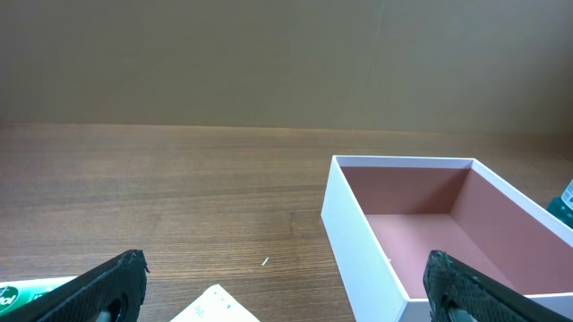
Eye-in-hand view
Measuring x from the photo's centre, increasing to the left, is the box near (408, 206)'s horizontal error negative or positive?
=> Negative
Should a person facing the camera turn right to look at the green packet near (21, 292)?
=> Yes
